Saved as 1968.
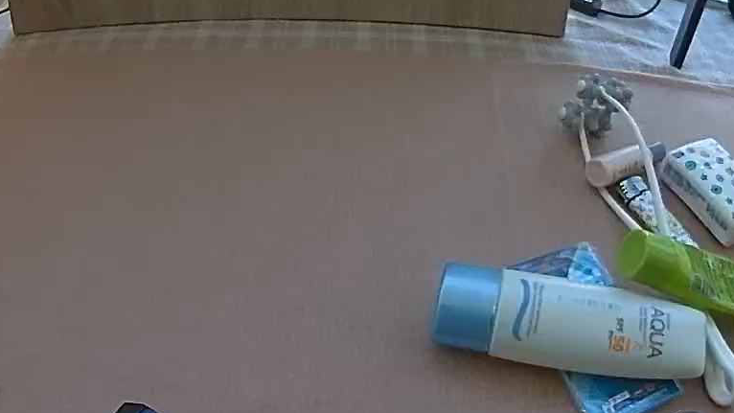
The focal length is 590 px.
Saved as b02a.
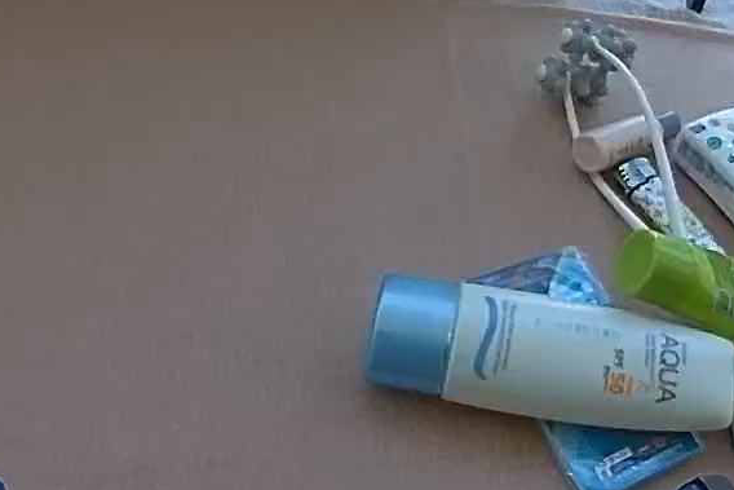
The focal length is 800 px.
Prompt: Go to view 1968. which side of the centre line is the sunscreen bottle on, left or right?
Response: Right

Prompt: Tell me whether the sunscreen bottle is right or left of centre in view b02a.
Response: Right

